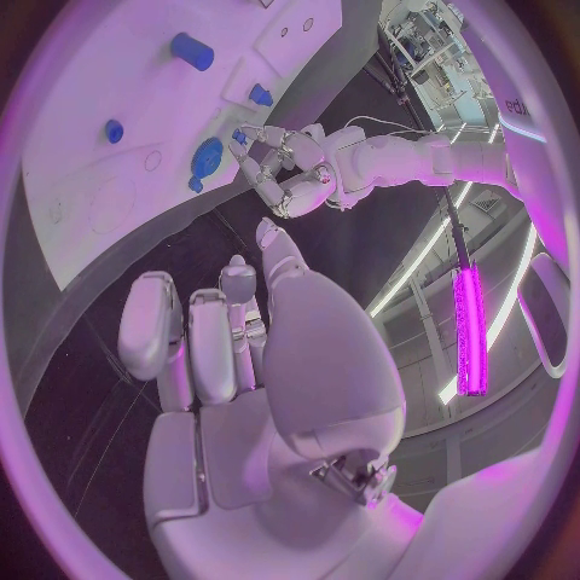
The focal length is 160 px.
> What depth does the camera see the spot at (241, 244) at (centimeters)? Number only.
95.0
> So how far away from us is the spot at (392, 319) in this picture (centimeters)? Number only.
259.9
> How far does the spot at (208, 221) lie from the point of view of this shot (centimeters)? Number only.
85.3
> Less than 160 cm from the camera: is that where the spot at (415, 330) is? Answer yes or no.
no
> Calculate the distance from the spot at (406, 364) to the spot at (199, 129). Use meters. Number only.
3.178
